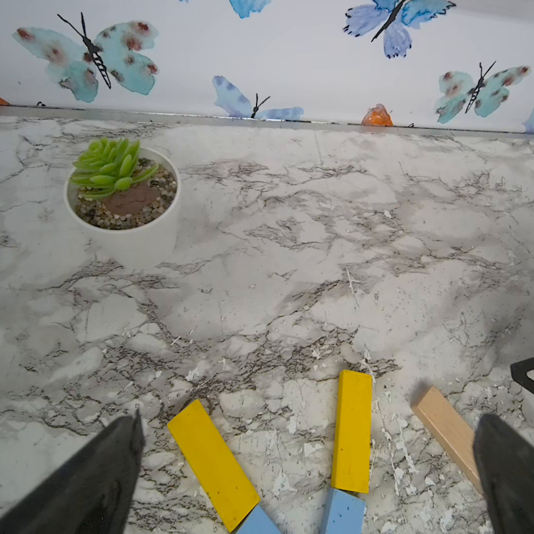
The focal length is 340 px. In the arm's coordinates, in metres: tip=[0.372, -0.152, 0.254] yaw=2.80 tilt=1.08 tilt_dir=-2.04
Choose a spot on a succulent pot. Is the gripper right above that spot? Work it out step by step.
Succulent pot: at (124, 199)
Going straight down, the gripper lands at: (239, 462)
Gap right in the image ≈ -0.119 m
Gap up in the image ≈ 0.176 m
Image right, in the arm's axes = (cos(yaw), sin(yaw)) = (cos(2.80), sin(2.80)) = (-0.942, 0.335)
Image up, in the arm's axes = (-sin(yaw), cos(yaw)) = (-0.335, -0.942)
Move = gap right × image right + gap up × image up = -0.119 × (-0.942, 0.335) + 0.176 × (-0.335, -0.942) = (0.053, -0.206) m
Goal = tip + move = (0.372, -0.152) + (0.053, -0.206) = (0.425, -0.358) m
Distance to move = √(0.053² + (-0.206)²) = 0.213 m
Lined up (within 0.02 m)? 0.213 ≥ 0.02, so no
